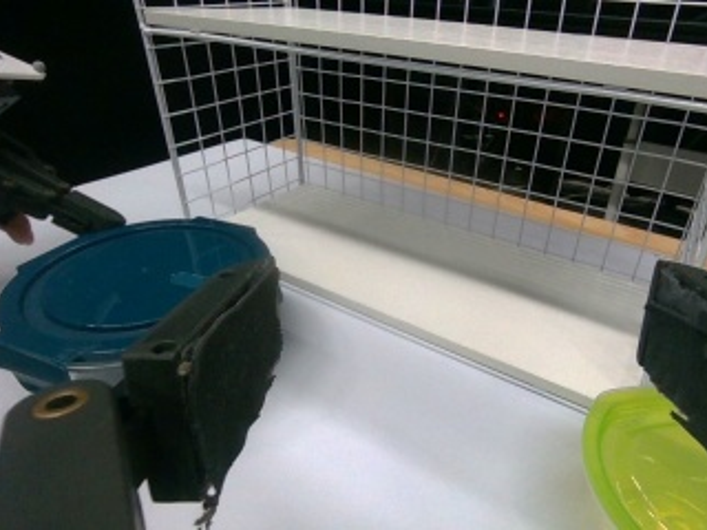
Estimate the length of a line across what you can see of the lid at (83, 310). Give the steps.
True size ≈ 14.1 cm
Edges: (11, 370), (194, 219)
Apparent size = √((194 - 11)² + (370 - 219)²) = 237 px
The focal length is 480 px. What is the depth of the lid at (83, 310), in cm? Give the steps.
Depth = focal length × true size / apparent size = 480 × 14.1 / 237 = 28.6 cm
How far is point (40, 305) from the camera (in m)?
0.258
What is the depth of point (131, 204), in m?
0.524
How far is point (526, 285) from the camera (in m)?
0.391
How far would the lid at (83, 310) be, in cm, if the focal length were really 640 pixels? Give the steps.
Depth = focal length × true size / apparent size = 640 × 14.1 / 237 = 38.1 cm
